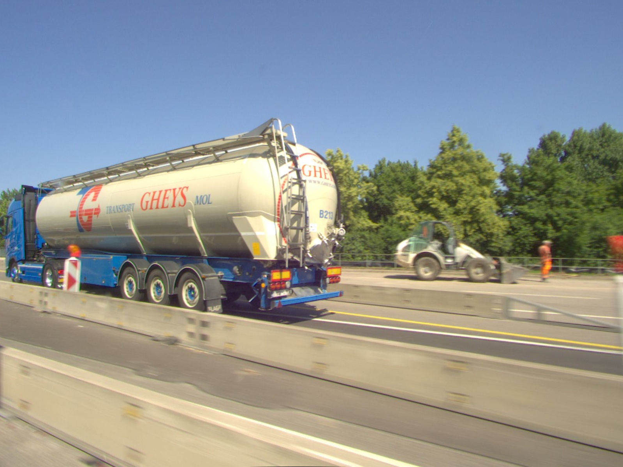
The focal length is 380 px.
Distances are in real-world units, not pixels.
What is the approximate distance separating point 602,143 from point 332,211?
229 ft

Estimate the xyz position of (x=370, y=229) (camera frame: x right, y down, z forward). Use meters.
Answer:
(4.65, -0.29, 30.29)

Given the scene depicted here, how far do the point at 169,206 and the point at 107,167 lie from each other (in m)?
3.68

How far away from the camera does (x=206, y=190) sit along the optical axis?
8.12 meters

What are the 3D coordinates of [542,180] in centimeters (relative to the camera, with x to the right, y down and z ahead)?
(1776, -390, 3022)

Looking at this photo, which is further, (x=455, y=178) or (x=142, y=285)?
(x=455, y=178)

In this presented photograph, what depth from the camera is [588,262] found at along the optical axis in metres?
25.1

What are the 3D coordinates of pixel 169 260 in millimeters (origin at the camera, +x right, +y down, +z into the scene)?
(-3683, 679, 9767)

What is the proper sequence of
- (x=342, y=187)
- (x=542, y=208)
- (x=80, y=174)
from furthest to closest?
(x=542, y=208) → (x=80, y=174) → (x=342, y=187)

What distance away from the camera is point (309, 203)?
6580 mm

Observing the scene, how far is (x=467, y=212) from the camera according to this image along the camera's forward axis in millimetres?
27159

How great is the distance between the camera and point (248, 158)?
7.70m

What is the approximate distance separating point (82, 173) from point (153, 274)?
16.9ft

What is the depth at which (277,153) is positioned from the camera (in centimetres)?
731

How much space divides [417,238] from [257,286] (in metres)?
10.5

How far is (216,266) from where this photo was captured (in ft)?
26.5

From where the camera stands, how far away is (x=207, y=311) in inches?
314

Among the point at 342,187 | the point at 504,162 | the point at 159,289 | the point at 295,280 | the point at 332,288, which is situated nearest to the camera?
the point at 295,280

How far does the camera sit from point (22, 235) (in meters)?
14.8

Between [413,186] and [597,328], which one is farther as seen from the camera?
[413,186]

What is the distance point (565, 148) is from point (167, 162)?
58846mm

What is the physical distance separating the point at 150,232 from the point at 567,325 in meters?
9.62

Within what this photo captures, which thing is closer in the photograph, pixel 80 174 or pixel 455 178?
pixel 80 174
